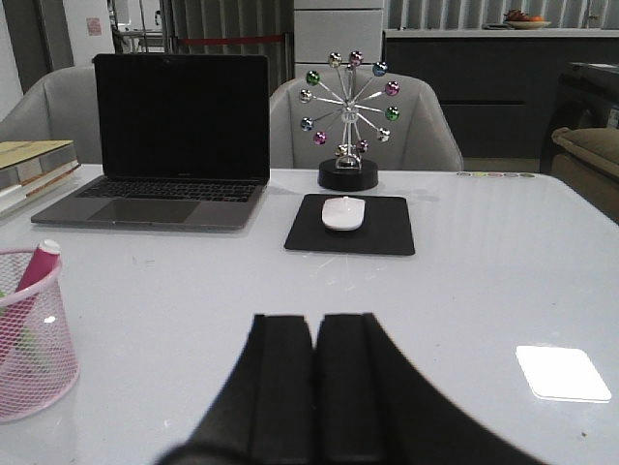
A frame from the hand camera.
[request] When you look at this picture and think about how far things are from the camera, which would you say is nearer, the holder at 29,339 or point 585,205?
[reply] the holder at 29,339
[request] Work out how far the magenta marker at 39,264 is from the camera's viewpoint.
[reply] 0.341 m
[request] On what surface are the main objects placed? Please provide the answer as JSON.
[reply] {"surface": "white table"}
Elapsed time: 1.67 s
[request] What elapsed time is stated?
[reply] The stated elapsed time is 1.67 s.
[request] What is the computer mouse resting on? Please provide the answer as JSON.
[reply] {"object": "computer mouse", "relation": "on", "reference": "black mouse pad"}
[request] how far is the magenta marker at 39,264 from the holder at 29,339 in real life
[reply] 0.053 m
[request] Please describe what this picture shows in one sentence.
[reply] The picture shows a white table holding an open laptop, a mouse on a black pad, a decorative piece with colourful shiny balls, a pink mesh container, some books and a white rectangular piece, with a dark gripper at the bottom edge.
